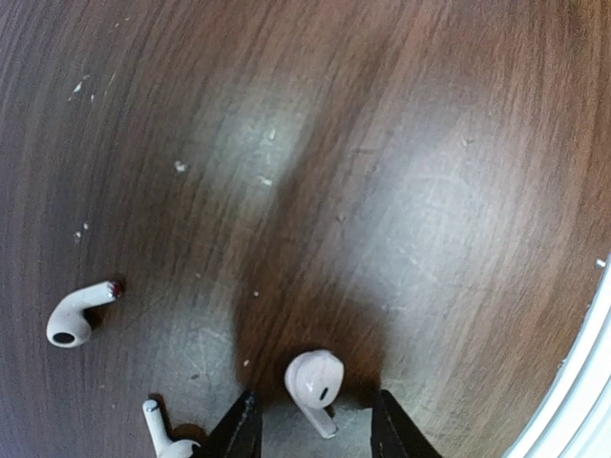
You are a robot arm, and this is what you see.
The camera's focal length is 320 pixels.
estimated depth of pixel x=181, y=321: 3.6 inches.
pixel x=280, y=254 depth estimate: 3.5 inches.
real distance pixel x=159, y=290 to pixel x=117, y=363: 1.4 inches.
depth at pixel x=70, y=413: 3.8 inches.
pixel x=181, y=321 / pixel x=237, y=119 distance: 2.4 inches.
